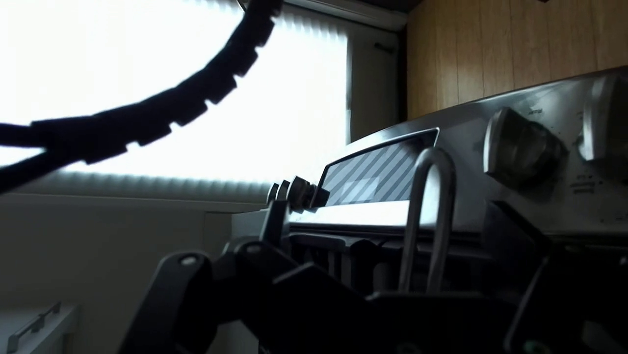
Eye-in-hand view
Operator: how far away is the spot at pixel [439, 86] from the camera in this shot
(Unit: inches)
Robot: 68.8 inches
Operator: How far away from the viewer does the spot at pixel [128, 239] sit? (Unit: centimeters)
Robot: 136.0 centimeters
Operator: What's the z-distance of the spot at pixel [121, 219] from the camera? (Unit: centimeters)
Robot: 136.3 centimeters
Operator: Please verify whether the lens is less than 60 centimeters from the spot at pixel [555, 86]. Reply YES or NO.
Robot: YES
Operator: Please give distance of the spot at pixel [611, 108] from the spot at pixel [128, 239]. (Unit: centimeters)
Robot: 147.9 centimeters
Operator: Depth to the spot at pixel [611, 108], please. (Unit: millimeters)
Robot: 195 millimeters
